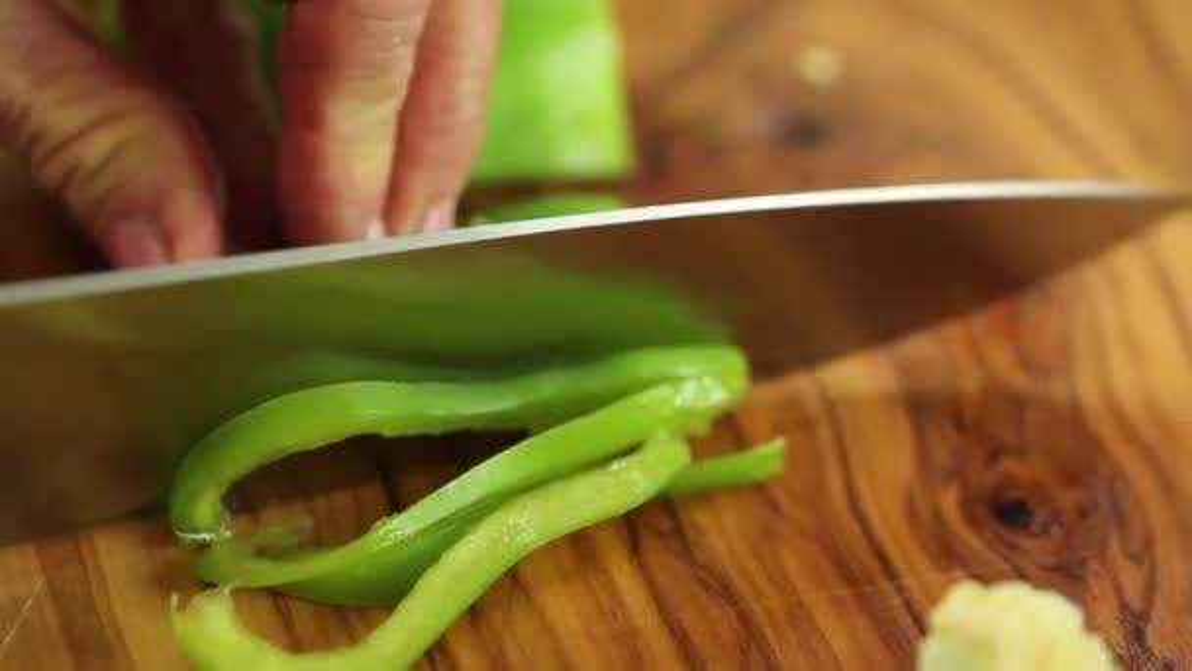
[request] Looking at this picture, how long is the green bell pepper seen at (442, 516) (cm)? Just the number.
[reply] 8.0
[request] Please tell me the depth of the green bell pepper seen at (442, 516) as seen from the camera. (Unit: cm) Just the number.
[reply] 32.9
